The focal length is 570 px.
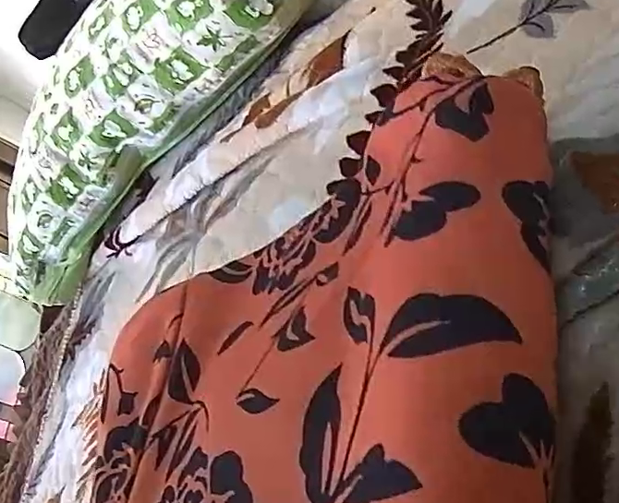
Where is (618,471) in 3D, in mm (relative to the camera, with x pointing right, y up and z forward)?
(79, -53, 122)

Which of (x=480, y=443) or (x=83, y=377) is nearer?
(x=480, y=443)

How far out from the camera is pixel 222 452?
182 millimetres

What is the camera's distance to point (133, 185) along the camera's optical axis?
64.4 cm

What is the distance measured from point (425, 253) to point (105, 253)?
58.1 centimetres

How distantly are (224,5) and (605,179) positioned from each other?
0.38 m

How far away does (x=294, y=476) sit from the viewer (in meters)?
0.15

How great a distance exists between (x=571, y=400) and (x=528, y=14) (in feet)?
0.76

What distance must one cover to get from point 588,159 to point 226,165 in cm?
31.6

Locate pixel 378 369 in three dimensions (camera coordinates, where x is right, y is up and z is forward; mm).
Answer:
(15, -26, 125)

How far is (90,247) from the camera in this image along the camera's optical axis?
0.68m

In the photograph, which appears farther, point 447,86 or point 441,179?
point 447,86

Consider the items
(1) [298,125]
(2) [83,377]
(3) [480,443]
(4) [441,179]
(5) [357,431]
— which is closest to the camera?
(3) [480,443]

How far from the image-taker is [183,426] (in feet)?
0.71

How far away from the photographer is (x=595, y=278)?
160mm

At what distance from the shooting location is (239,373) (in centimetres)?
20.4

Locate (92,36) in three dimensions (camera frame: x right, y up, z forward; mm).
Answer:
(-229, 238, 541)

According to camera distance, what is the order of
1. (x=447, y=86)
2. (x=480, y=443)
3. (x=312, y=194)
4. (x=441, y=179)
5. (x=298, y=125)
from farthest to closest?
(x=298, y=125), (x=312, y=194), (x=447, y=86), (x=441, y=179), (x=480, y=443)

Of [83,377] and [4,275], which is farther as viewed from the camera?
[4,275]

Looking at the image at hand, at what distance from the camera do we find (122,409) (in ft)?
0.83

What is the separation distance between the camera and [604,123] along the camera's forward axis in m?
0.20

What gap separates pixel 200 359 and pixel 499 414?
0.527 feet

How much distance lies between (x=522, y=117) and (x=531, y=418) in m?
0.10
